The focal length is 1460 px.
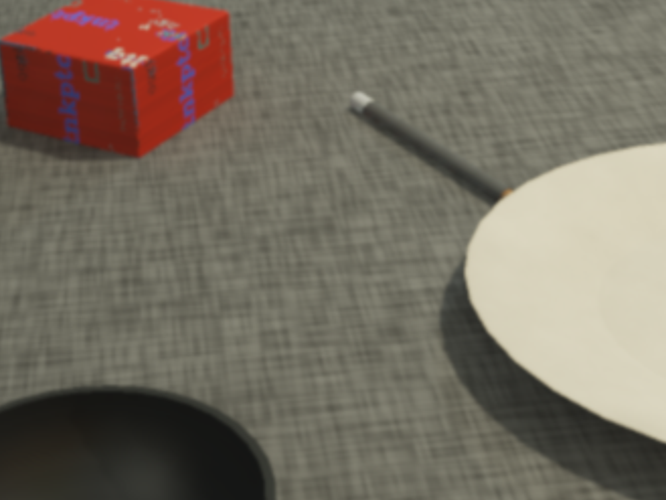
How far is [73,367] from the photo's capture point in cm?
53.4

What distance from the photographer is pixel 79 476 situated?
453 millimetres

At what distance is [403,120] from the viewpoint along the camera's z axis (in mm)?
696

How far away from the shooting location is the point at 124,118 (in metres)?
0.677

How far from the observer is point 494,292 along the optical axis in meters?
0.542

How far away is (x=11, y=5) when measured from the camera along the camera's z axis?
87.9 cm

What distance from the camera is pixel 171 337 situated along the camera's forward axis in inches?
21.68

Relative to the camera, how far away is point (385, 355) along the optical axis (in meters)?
0.538
